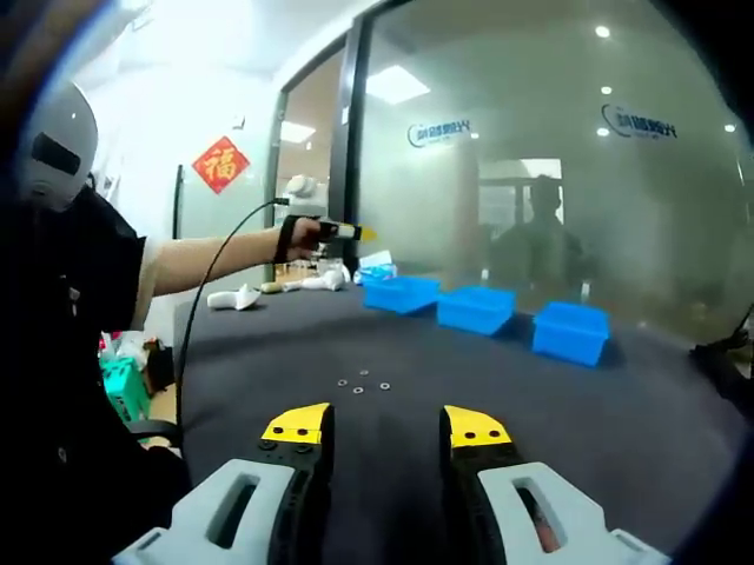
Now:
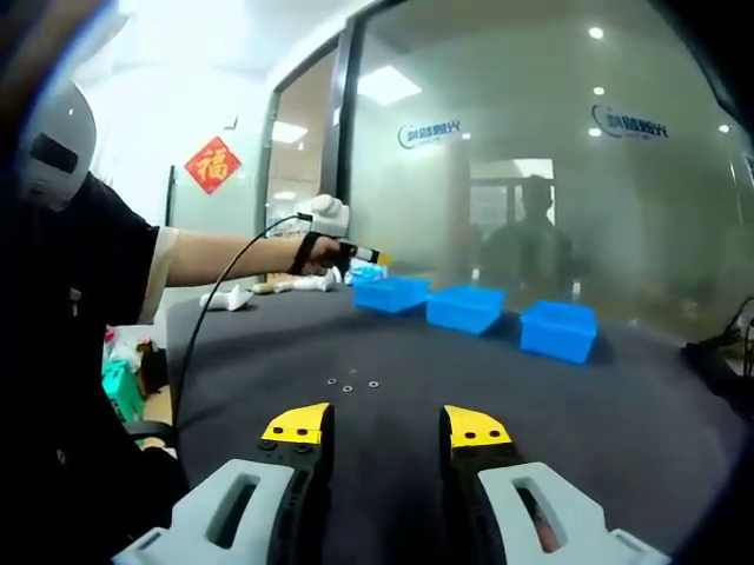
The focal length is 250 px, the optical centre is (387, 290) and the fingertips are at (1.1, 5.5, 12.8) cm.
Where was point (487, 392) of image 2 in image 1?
[494, 393]
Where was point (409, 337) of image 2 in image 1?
[419, 337]
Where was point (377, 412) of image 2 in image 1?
[380, 413]
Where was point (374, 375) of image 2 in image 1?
[384, 376]
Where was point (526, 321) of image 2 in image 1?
[538, 323]
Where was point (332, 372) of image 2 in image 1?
[342, 373]
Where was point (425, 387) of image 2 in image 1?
[434, 389]
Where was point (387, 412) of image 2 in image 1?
[388, 413]
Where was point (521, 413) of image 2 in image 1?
[527, 414]
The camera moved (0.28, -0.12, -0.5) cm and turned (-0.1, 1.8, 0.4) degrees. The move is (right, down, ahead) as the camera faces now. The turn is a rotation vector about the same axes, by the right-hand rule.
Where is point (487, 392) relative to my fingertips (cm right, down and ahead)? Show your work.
Match in image 1: (494, 393)
Lens distortion: too large to triangulate
Depth by eye ≈ 23.1 cm
Right of the camera ≈ 10.4 cm
Down from the camera ≈ 10.7 cm
Offset = (right, down, depth) − fingertips = (10.4, 10.7, 23.1) − (1.1, 5.5, 12.8) = (9.3, 5.2, 10.3) cm
Between the fingers? no
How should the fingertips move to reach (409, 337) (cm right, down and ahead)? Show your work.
Match in image 1: (419, 337)
Lens distortion: small
Corrected for the turn = (419, 337) rotated by (0.1, -1.8, -0.4) degrees = (411, 336)
Parallax in x = 411 − 409 = 2 px, too small to triangulate
Depth by eye ≈ 39.5 cm
Right of the camera = (x − centre x) × depth / focal length = (409 − 387) × 39.5 / 250 = 3.5 cm
Down from the camera = (y − centre y) × depth / focal length = (337 − 290) × 39.5 / 250 = 7.4 cm
Offset = (right, down, depth) − fingertips = (3.5, 7.4, 39.5) − (1.1, 5.5, 12.8) = (2.4, 1.9, 26.7) cm
Between the fingers? no
